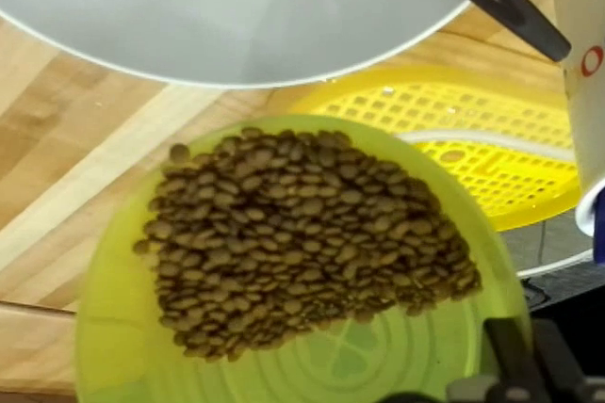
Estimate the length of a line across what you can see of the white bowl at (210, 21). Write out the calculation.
Actual size ≈ 13.8 cm
Edges: (12, 22), (445, 22)
Size in the image = 445 - 12 = 433 px
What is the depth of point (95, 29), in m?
0.232
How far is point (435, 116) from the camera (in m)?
0.359
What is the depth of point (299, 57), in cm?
25.7
